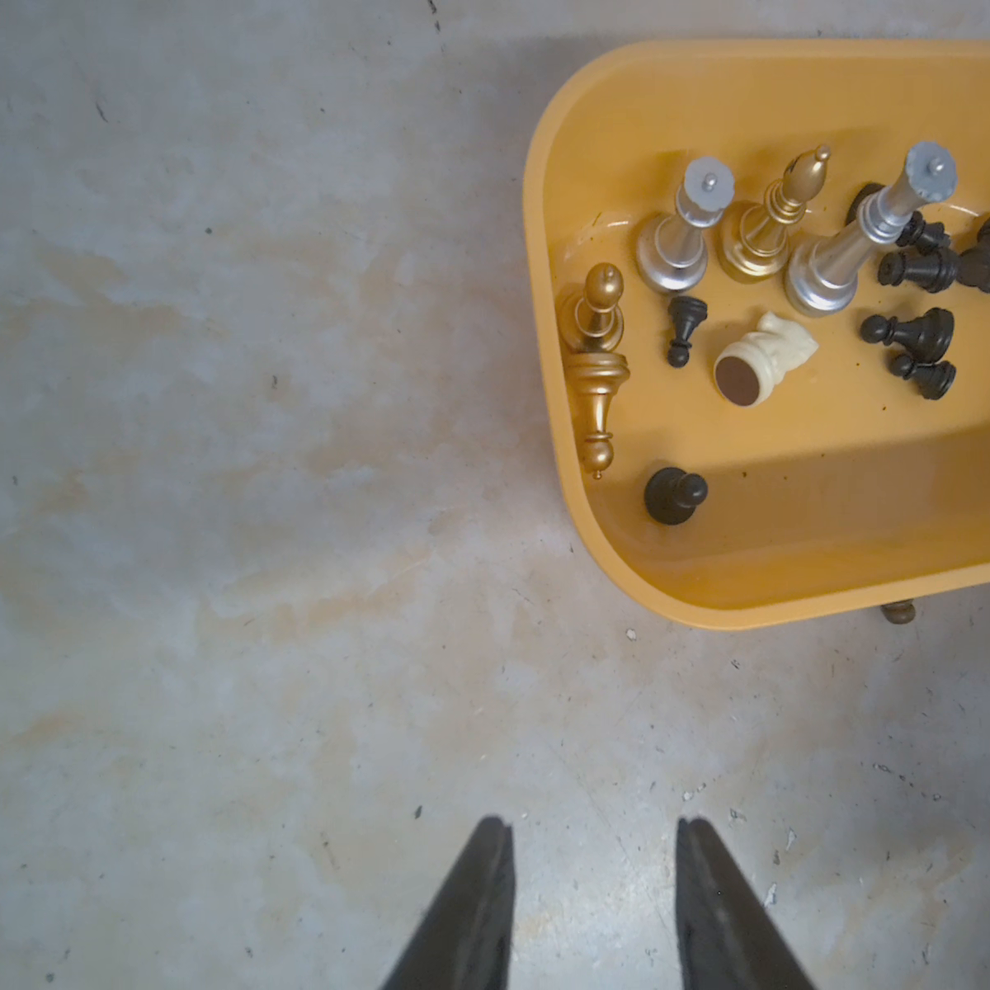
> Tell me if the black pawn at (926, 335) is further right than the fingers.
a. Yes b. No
a. Yes
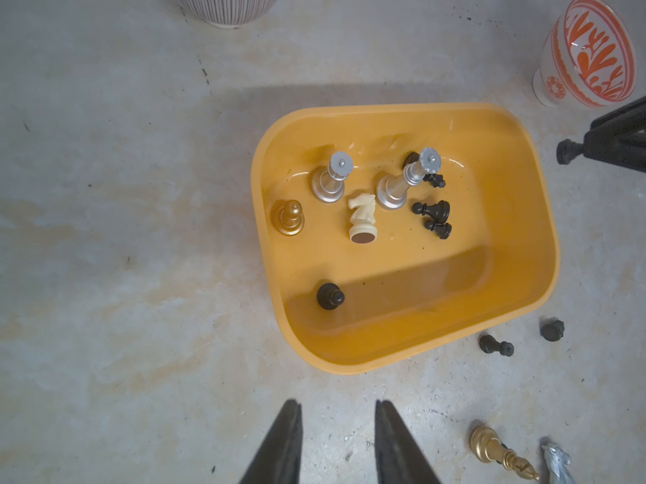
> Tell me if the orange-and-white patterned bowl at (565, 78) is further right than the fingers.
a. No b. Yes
b. Yes
